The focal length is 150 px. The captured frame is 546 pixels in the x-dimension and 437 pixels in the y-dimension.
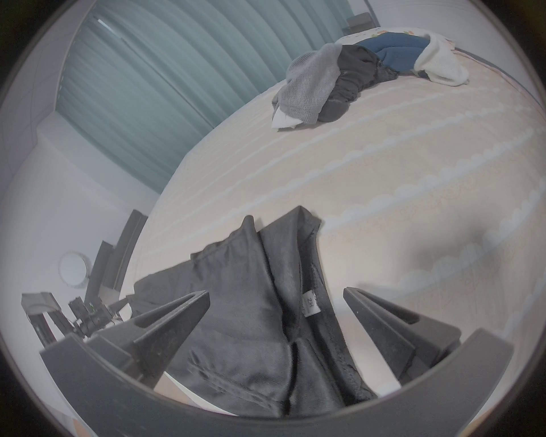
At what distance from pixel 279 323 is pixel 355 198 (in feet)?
0.456

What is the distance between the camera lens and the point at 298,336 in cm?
9.7

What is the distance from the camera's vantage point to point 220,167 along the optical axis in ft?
1.342

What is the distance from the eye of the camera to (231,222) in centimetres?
23.6

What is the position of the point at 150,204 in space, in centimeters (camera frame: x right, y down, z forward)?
(-204.2, -24.8, 202.5)

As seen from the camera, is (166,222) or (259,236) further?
(166,222)

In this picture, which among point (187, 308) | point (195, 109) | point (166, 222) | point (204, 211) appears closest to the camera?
point (187, 308)

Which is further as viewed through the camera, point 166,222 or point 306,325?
point 166,222

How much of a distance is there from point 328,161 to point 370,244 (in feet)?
0.407

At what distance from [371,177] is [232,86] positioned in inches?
61.31

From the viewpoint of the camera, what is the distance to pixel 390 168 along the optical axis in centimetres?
13.0

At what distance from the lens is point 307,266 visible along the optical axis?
0.427ft

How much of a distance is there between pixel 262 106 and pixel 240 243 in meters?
0.646

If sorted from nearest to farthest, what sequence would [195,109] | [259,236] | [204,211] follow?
[259,236] < [204,211] < [195,109]

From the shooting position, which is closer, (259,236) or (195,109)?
(259,236)

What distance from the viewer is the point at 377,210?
4.79 inches

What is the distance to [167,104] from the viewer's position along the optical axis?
43.48 inches

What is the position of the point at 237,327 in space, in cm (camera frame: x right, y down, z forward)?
(-3.7, 11.3, 13.1)

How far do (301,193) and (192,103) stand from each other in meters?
1.712

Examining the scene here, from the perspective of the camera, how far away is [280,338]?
102 mm

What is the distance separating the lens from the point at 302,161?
0.215m

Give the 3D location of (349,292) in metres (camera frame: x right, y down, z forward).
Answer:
(0.048, 0.046, 0.080)

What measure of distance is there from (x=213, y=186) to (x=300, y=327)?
1.176ft
